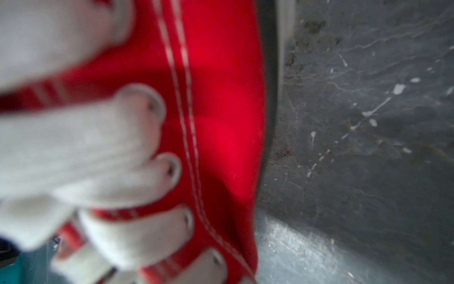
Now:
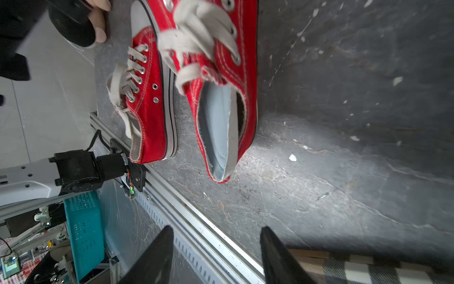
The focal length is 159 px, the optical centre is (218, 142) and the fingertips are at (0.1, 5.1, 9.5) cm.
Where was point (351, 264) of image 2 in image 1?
out of view
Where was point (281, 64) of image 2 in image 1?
[332, 150]
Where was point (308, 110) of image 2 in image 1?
[378, 234]
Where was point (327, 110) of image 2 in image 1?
[414, 246]
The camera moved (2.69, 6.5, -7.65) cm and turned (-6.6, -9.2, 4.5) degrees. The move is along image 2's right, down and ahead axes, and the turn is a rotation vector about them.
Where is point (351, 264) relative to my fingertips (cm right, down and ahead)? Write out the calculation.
In image 1: out of view, so can't triangulate
Depth ≈ 14.4 cm
Right of the camera ≈ 12.0 cm
Down from the camera ≈ 10.4 cm
Offset = (right, down, depth) - fingertips = (12.0, 10.4, 14.4) - (0.1, 5.1, 9.5) = (11.9, 5.3, 4.9) cm
Between the fingers? no
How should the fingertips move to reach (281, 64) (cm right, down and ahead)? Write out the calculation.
In image 1: (332, 150)
Lens distortion: small
With the camera's turn undone = (332, 150) rotated by (6.6, 9.2, -4.5) degrees = (376, 120)
Disparity in x = 376 - 281 = 95 px
Pixels from centre = 376 - 218 = 158 px
Depth = (focal length × move right - pixels from centre × move ahead) / disparity = (159 × 2.69 - 158 × (-7.65)) / 95 = (427.71 - (-1208.7)) / 95 = 1636.41 / 95 = 17.2 cm
Right of the camera ≈ 6.9 cm
Down from the camera ≈ -7.8 cm
Offset = (right, down, depth) - fingertips = (6.9, -7.8, 17.2) - (0.1, 5.1, 9.5) = (6.8, -12.9, 7.7) cm
Between the fingers? no
